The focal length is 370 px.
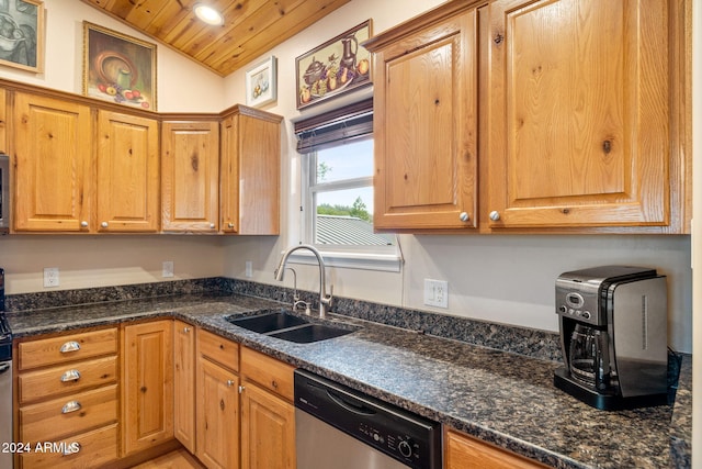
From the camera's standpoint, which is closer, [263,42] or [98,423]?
[98,423]

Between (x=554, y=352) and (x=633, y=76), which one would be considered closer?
(x=633, y=76)

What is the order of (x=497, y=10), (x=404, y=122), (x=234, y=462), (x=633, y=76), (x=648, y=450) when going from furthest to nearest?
(x=234, y=462), (x=404, y=122), (x=497, y=10), (x=633, y=76), (x=648, y=450)

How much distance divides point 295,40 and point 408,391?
2271mm

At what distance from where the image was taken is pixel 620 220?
0.93m

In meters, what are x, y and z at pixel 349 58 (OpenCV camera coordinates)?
(-0.01, -0.98, 2.05)

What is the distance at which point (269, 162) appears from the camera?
250 cm

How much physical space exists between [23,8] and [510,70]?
9.28 feet

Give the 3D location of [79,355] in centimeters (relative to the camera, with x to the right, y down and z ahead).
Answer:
(-144, 64, 195)

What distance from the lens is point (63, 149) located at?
6.95 feet

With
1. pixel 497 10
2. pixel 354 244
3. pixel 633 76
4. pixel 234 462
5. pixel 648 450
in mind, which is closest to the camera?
pixel 648 450

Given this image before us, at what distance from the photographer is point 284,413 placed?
147 cm

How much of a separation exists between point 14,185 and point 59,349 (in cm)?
91

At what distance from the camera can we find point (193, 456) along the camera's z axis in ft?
7.35

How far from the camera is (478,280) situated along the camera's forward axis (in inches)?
60.2

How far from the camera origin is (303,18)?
7.48 feet

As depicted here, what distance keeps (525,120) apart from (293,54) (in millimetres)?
1836

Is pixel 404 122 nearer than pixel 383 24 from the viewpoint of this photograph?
Yes

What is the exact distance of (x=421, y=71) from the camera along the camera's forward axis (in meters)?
1.37

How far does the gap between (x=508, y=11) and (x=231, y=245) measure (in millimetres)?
2502

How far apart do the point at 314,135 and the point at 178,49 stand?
4.73 ft

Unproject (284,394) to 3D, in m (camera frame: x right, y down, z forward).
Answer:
(-0.26, 0.64, 1.47)

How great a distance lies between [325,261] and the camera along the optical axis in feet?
7.30
